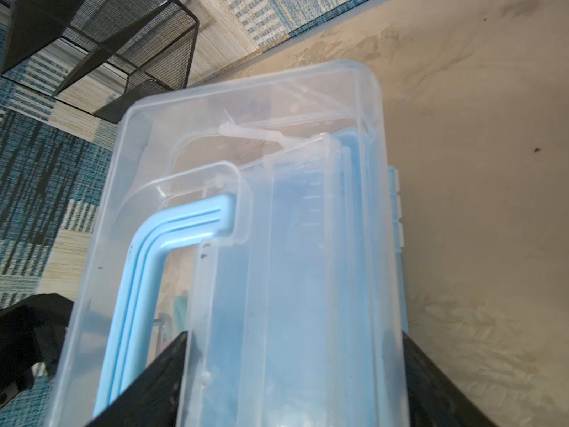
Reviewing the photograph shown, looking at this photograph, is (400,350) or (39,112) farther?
(39,112)

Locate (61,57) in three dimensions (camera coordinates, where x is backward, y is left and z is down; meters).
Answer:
(-0.567, 0.516, -0.338)

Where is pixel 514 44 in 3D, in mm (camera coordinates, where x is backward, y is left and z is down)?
(-179, -178, -122)

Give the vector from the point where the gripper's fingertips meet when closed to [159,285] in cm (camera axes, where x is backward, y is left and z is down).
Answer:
(-0.9, 5.5, -2.1)

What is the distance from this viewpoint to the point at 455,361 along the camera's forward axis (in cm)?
15.7

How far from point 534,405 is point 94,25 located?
2.521 ft

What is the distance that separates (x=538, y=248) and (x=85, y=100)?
0.85 metres

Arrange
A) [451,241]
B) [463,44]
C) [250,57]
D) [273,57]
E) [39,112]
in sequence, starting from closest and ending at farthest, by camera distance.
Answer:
[451,241] → [463,44] → [273,57] → [250,57] → [39,112]

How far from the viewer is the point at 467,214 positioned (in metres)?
0.17

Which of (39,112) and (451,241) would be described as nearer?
(451,241)

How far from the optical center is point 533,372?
13.5 cm

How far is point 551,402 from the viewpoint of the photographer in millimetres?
129

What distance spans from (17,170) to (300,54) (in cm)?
64.5

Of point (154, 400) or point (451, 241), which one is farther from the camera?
point (451, 241)

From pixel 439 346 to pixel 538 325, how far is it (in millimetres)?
55

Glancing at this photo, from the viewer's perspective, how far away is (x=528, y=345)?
0.14 m

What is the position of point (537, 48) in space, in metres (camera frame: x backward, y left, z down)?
(-0.170, -0.185, -0.114)

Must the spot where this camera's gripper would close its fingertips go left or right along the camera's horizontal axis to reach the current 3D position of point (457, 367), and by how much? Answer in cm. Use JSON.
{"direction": "right", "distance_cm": 11.3}

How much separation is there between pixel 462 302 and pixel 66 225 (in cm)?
78.9

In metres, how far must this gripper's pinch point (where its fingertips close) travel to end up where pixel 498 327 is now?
0.14

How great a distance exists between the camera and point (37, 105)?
0.55m

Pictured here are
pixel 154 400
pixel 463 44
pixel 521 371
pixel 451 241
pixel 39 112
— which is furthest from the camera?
pixel 39 112

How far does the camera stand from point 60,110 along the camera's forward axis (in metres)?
0.58

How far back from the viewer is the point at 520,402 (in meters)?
0.14

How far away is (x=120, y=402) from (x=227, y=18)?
48.0cm

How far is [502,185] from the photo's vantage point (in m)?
0.16

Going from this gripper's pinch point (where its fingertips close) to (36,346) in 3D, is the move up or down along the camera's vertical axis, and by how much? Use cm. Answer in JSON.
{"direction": "down", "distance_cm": 4.6}
